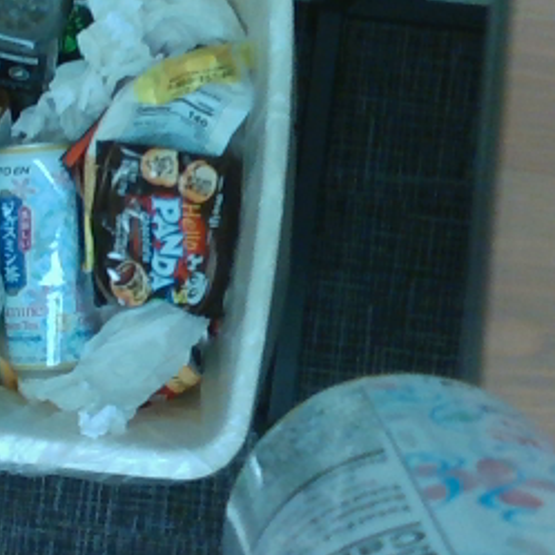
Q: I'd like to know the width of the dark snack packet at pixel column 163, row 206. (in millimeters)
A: That'd be about 84 mm.
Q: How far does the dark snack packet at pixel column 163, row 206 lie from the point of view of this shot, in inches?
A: Somewhere near 31.1 in.
